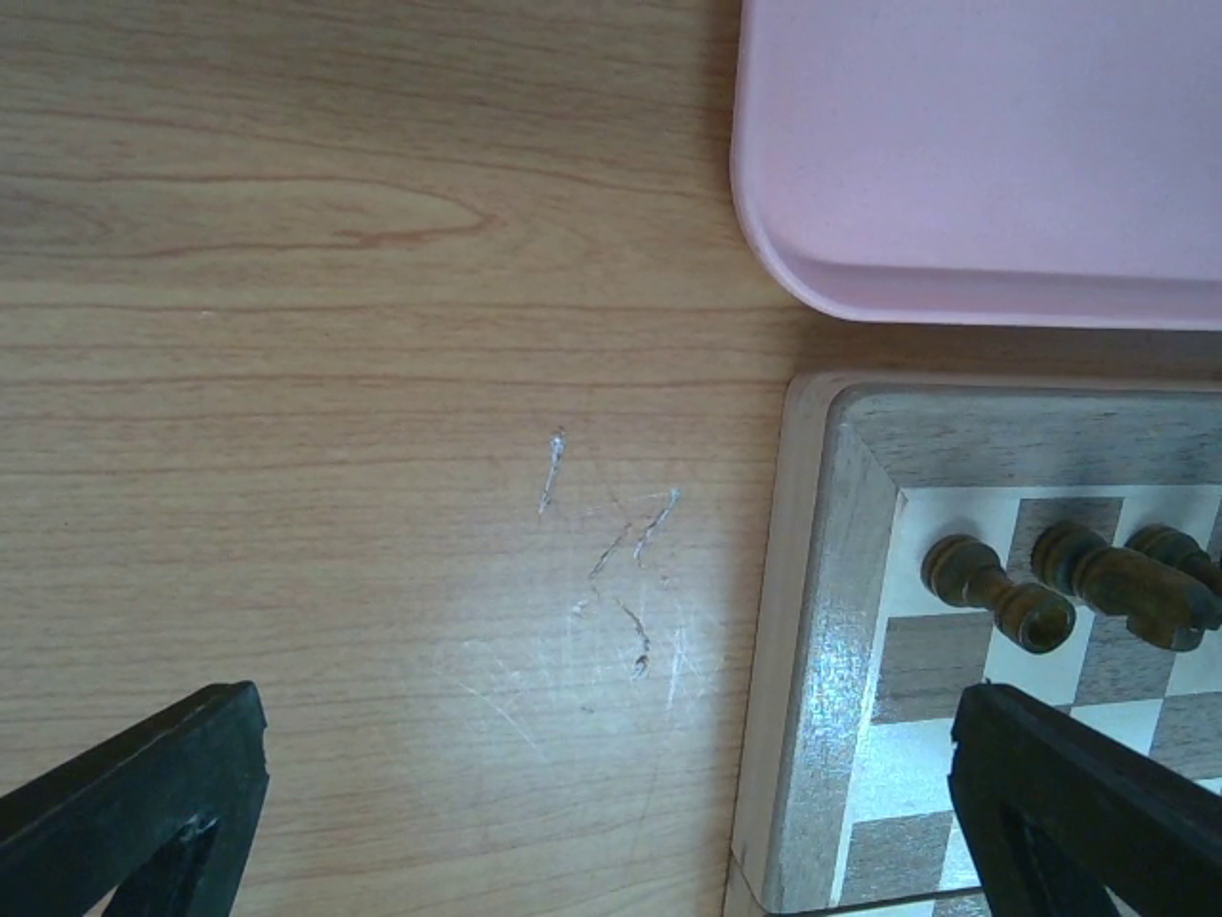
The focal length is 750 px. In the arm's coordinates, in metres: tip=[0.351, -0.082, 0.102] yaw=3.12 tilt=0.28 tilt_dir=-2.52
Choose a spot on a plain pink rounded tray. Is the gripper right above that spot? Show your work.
Plain pink rounded tray: pixel (951, 161)
Going straight down, the gripper lands at: (526, 510)
Gap right in the image ≈ 0.101 m
Gap up in the image ≈ 0.080 m
Image right, in the arm's axes = (cos(yaw), sin(yaw)) = (cos(3.12), sin(3.12)) = (-1.000, 0.022)
Image up, in the arm's axes = (-sin(yaw), cos(yaw)) = (-0.022, -1.000)
Move = gap right × image right + gap up × image up = 0.101 × (-1.000, 0.022) + 0.080 × (-0.022, -1.000) = (-0.103, -0.078) m
Target = tip + move = (0.351, -0.082) + (-0.103, -0.078) = (0.248, -0.160) m
Length of the move = √((-0.103)² + (-0.078)²) = 0.129 m
Lined up (within 0.02 m)? 0.129 ≥ 0.02, so no
